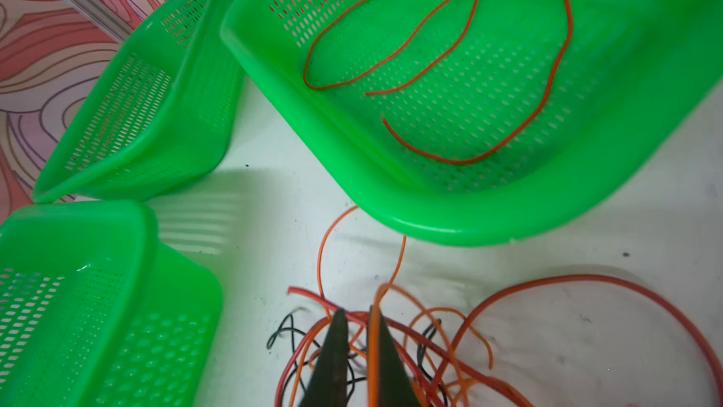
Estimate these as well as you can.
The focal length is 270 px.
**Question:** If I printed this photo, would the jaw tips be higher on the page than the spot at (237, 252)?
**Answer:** No.

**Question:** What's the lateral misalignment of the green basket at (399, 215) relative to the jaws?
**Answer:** My estimate is 1.9 cm right.

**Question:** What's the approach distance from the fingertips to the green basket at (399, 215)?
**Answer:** 2.2 cm along the approach axis.

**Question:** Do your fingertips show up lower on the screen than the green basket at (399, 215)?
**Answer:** Yes.

